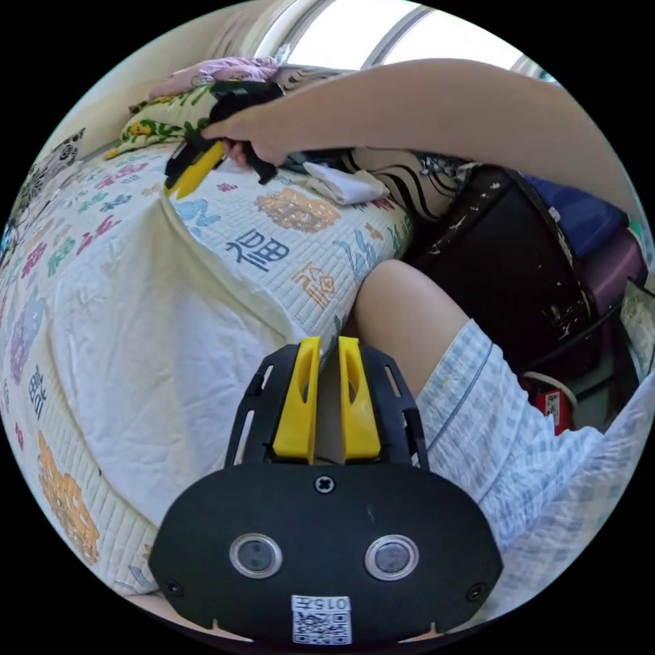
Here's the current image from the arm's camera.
**What's the z-distance of the point at 194,430 from the camera? Round it. Tell me briefly.**
16 centimeters, roughly.

**need distance the point at 179,240 to the point at 366,428
Round it. Tell me briefly.**
That's roughly 37 centimeters.

**what is distance between the point at 245,336 and the point at 193,266
Round it. Tell me briefly.**
Somewhere around 14 centimeters.

